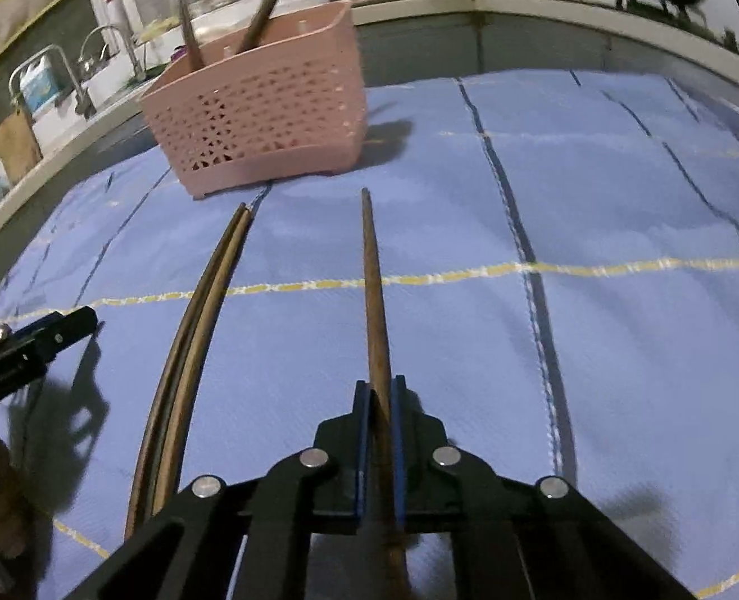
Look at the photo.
Prompt: Depth-wise, which is further back, the point at (163,51) or the point at (152,385)?
Response: The point at (163,51), by depth.

Prompt: Which is nearest the camera out of the point at (642,192) and the point at (649,458)?
Response: Looks like the point at (649,458).

Prompt: Tell me which of the point at (286,62) and the point at (566,112) sits nearer to the lens.
Response: The point at (286,62) sits closer.

Prompt: Along the viewing direction, how far away is the point at (573,262)?
Response: Maybe 144 mm.

